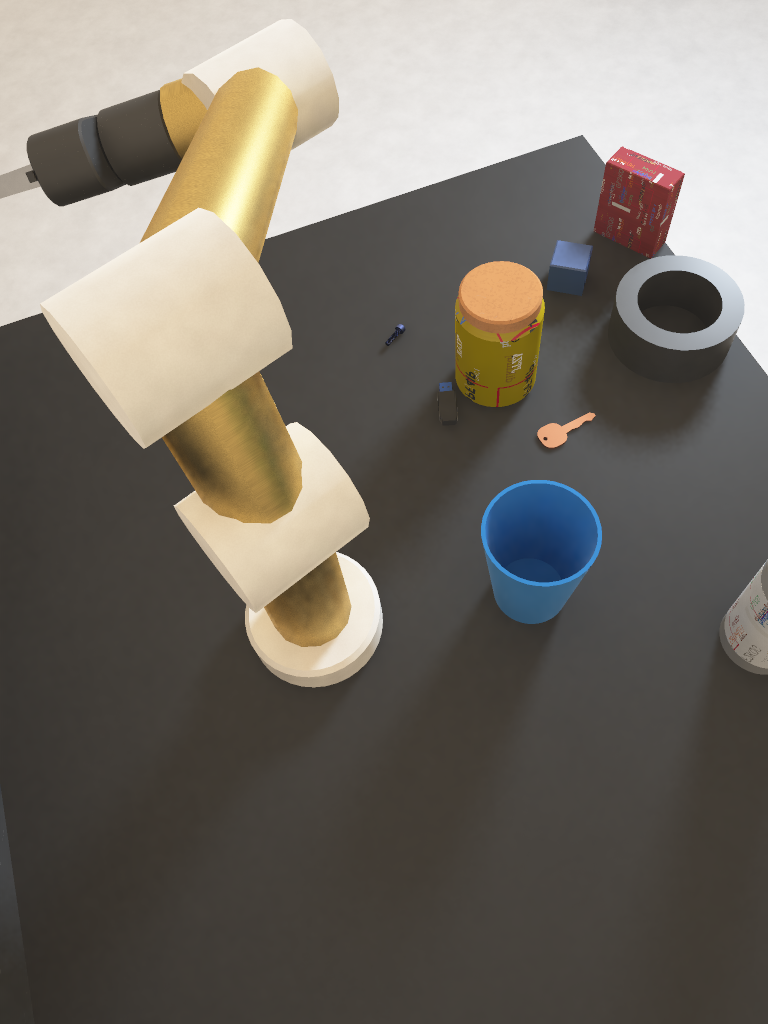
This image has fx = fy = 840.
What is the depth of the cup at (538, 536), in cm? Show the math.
Physical size: about 10.8 cm
Edge pixels: (495, 599), (572, 489)
Size in pixels = sqrt((572 - 495)^2 + (599 - 489)^2) = 134 px
Depth = focal length * physical size / size in pixels = 840 * 10.8 / 134 = 67.7 cm
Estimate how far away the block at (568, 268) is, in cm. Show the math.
Physical size: about 4.7 cm
Edge pixels: (565, 292), (573, 243)
Size in pixels = sqrt((573 - 565)^2 + (292 - 243)^2) = 50 px
Depth = focal length * physical size / size in pixels = 840 * 4.7 / 50 = 79.0 cm
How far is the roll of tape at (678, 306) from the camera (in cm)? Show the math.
Physical size: about 12.3 cm
Edge pixels: (660, 381), (691, 257)
Size in pixels = sqrt((691 - 660)^2 + (381 - 257)^2) = 128 px
Depth = focal length * physical size / size in pixels = 840 * 12.3 / 128 = 80.7 cm
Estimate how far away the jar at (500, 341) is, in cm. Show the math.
Physical size: about 13.1 cm
Edge pixels: (500, 261), (500, 406)
Size in pixels = 406 - 261 = 145 px
Depth = focal length * physical size / size in pixels = 840 * 13.1 / 145 = 75.9 cm
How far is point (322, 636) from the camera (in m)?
0.641
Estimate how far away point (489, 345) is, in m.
0.706
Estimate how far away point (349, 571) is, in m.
0.682
